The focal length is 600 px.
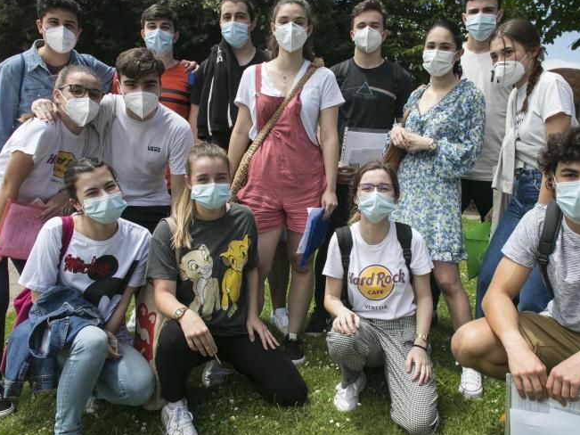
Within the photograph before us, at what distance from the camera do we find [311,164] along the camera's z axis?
156 inches

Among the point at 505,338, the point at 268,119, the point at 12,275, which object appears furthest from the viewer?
the point at 12,275

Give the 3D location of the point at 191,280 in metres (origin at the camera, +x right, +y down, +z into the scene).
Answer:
(-0.55, 0.35, 3.34)

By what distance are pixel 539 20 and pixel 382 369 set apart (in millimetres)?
9915

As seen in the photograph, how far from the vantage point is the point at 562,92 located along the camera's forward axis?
11.1ft

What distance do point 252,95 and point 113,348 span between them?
1818mm

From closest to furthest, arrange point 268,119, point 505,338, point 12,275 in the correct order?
point 505,338
point 268,119
point 12,275

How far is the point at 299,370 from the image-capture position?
3891 mm

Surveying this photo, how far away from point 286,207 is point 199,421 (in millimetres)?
1423

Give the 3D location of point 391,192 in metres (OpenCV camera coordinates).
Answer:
(0.57, -0.14, 3.35)

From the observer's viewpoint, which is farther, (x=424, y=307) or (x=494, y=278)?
(x=424, y=307)

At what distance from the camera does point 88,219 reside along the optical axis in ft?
10.5

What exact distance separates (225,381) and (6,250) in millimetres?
1477

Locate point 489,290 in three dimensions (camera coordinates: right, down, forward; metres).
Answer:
(0.96, 0.35, 2.84)

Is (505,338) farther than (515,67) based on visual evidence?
No

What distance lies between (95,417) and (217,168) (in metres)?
1.51

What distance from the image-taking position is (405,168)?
12.5 feet

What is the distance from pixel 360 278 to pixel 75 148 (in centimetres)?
182

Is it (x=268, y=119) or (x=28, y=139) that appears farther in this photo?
(x=268, y=119)

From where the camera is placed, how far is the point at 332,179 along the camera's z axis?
155 inches

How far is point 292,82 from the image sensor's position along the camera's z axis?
3952 millimetres

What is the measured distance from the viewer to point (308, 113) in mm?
3885

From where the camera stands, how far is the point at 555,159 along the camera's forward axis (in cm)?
268
